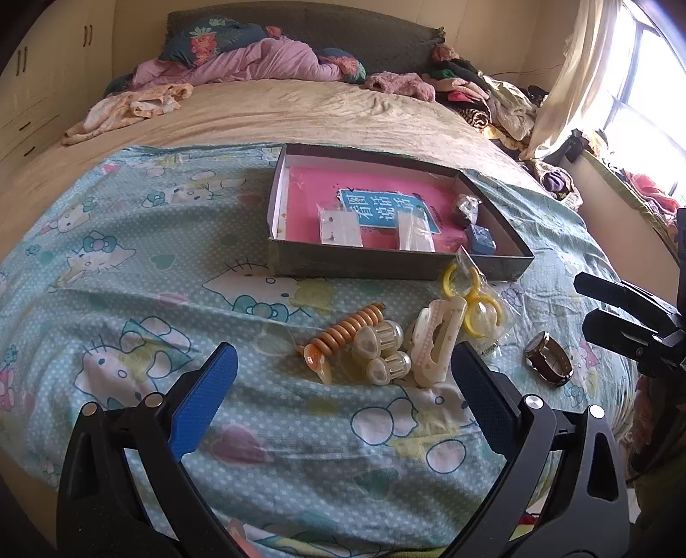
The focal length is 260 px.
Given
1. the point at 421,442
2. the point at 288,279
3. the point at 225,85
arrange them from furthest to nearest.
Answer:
the point at 225,85 → the point at 288,279 → the point at 421,442

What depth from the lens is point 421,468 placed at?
13.7cm

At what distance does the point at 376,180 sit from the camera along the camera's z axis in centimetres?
38.1

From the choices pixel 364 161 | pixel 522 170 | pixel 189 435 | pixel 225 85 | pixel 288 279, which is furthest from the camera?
pixel 225 85

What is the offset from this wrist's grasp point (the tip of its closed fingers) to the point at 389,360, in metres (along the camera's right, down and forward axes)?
(0.032, 0.024, 0.042)

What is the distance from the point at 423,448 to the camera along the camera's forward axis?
0.148 meters

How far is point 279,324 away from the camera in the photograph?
0.189m

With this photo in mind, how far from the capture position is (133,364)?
0.141 meters

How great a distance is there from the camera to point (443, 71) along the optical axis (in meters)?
1.314

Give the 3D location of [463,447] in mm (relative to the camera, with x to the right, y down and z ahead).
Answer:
(90, 129, 150)

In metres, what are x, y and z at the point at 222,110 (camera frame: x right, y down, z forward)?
(-0.336, -0.459, 0.582)

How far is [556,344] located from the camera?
220 millimetres

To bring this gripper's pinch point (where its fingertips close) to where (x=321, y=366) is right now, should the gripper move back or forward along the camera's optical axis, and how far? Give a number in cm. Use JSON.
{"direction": "forward", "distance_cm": 3.9}

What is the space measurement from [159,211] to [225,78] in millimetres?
1278

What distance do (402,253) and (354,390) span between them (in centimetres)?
11.7

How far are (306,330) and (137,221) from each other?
23.5 centimetres

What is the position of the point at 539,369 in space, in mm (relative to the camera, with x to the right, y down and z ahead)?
(201, 98, 202)

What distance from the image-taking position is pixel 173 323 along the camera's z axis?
0.170m

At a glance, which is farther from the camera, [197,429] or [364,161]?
[364,161]

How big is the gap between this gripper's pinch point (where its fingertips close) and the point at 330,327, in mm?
63

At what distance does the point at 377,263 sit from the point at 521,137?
185.1 cm

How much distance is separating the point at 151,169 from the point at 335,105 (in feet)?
2.029

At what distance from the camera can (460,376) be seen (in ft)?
0.326

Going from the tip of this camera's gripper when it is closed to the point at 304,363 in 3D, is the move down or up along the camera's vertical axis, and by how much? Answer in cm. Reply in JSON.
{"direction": "down", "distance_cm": 2.8}

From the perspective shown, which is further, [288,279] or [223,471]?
[288,279]

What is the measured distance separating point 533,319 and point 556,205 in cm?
48.3

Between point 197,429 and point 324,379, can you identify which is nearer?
point 197,429
